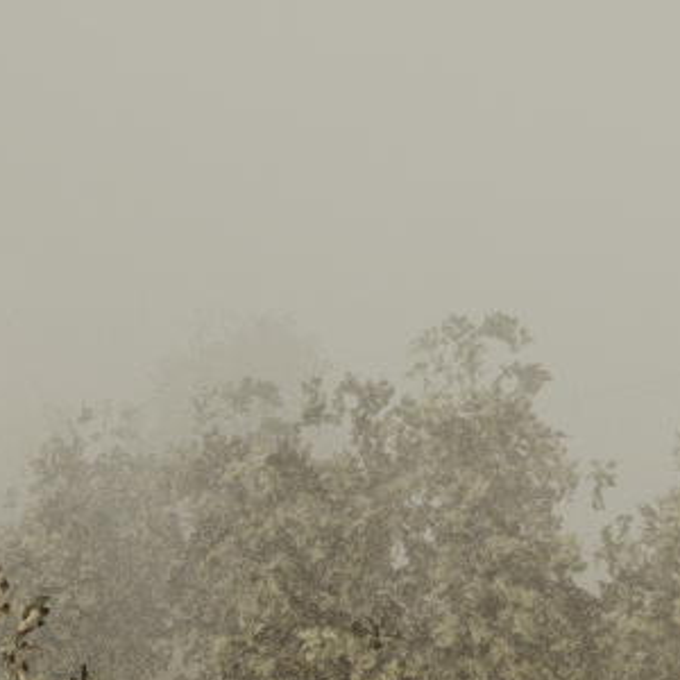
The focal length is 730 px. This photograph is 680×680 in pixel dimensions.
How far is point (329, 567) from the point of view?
10.3 metres

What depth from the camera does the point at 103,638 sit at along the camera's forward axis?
1597cm

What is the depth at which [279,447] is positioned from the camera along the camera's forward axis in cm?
1124

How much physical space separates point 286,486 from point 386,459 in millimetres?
1665

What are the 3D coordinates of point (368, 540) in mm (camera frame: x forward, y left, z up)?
(10789, -431, -3079)

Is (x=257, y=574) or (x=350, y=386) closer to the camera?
(x=257, y=574)

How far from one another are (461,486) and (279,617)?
327cm

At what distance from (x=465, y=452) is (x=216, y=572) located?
542 centimetres

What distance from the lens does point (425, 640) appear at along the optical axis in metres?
10.2

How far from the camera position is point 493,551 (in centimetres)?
1015

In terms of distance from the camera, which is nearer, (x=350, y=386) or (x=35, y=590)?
(x=350, y=386)

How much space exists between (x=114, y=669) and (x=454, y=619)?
9.18 meters

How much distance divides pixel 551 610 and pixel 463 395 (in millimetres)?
3354

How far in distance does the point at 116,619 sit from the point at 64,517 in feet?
10.3

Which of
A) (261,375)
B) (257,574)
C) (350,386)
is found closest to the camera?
(257,574)

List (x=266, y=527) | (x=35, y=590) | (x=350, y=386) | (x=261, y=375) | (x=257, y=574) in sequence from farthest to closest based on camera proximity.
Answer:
(x=261, y=375)
(x=35, y=590)
(x=350, y=386)
(x=257, y=574)
(x=266, y=527)

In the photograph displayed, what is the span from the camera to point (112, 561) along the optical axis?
1591 centimetres

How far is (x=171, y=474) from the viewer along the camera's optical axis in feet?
52.1

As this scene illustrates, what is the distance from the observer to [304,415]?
459 inches

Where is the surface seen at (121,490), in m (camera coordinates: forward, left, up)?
(17.52, 5.26, -3.77)

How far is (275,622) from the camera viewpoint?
967 cm

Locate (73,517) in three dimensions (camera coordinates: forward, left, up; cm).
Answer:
(1563, 571, -394)
